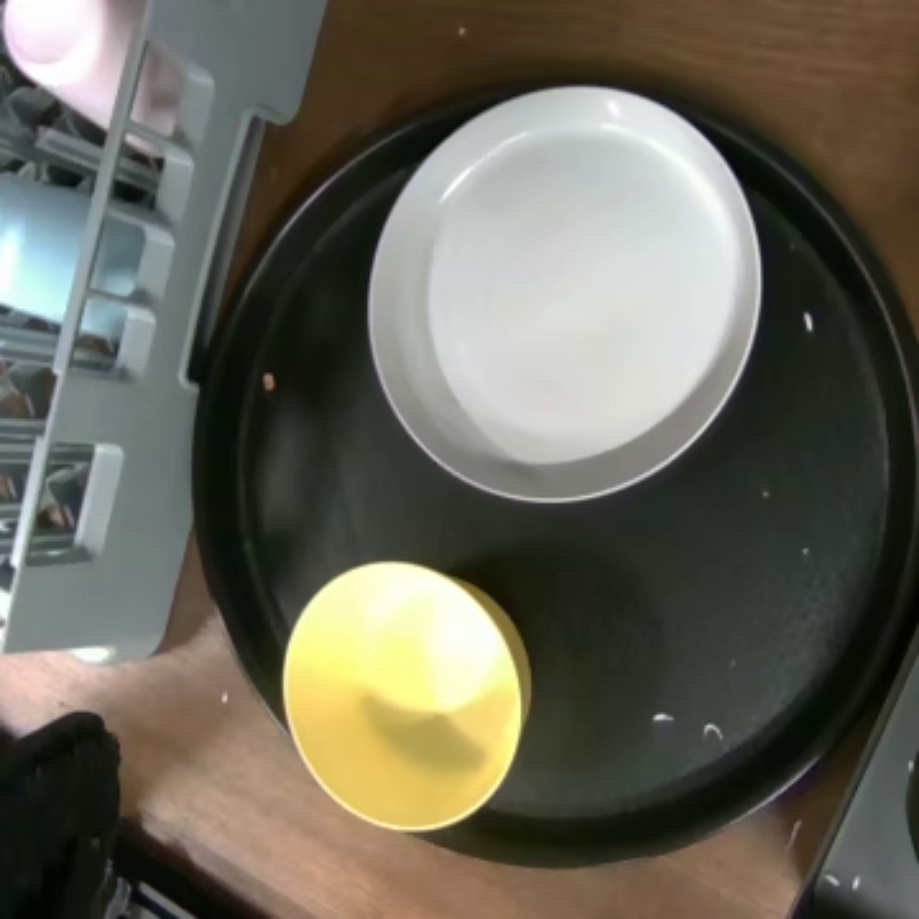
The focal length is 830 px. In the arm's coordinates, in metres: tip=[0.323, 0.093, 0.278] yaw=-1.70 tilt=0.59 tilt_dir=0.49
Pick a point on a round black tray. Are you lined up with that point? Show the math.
Round black tray: at (705, 590)
Where the gripper would land: (747, 562)
Error right in the picture ≈ -0.018 m
Error up in the picture ≈ -0.013 m
Picture right, in the arm's axes = (cos(yaw), sin(yaw)) = (cos(-1.70), sin(-1.70)) = (-0.129, -0.992)
Picture up, in the arm's axes = (-sin(yaw), cos(yaw)) = (0.992, -0.129)
Move = error right * picture right + error up * picture up = -0.018 * (-0.129, -0.992) + (-0.013) * (0.992, -0.129) = (-0.011, 0.020) m
Target = tip + move = (0.323, 0.093) + (-0.011, 0.020) = (0.312, 0.113) m
Distance to move = sqrt((-0.011)^2 + 0.020^2) = 0.023 m
Lined up (within 0.02 m)? 0.023 >= 0.02, so no
